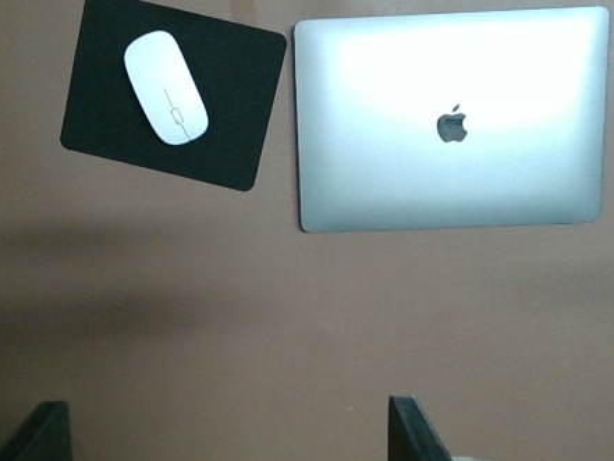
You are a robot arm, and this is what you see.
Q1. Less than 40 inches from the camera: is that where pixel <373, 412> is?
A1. Yes.

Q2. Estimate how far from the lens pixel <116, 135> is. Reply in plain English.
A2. Judging by eye, pixel <116, 135> is 21.1 inches from the camera.

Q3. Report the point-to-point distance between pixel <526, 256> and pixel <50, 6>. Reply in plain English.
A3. The distance of pixel <526, 256> from pixel <50, 6> is about 21.5 inches.

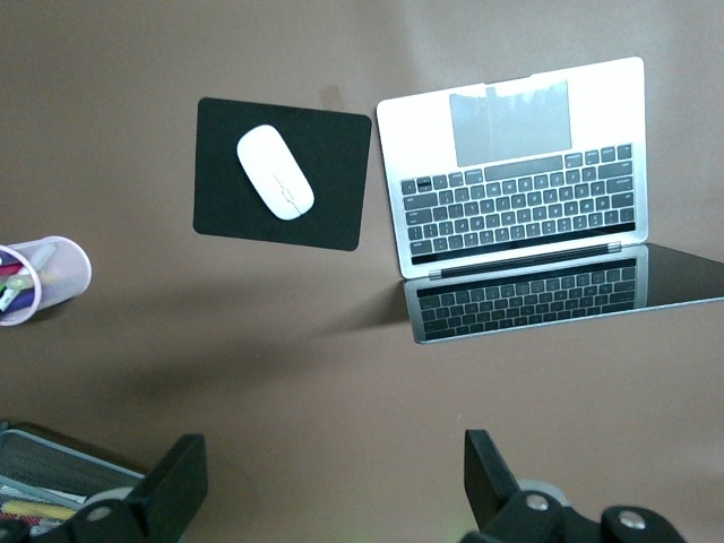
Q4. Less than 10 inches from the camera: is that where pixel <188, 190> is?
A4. No.

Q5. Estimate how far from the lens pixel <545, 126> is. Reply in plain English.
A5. Judging by eye, pixel <545, 126> is 19.6 inches from the camera.

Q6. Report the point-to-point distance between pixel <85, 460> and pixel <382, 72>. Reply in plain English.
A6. The distance of pixel <85, 460> from pixel <382, 72> is about 24.5 inches.

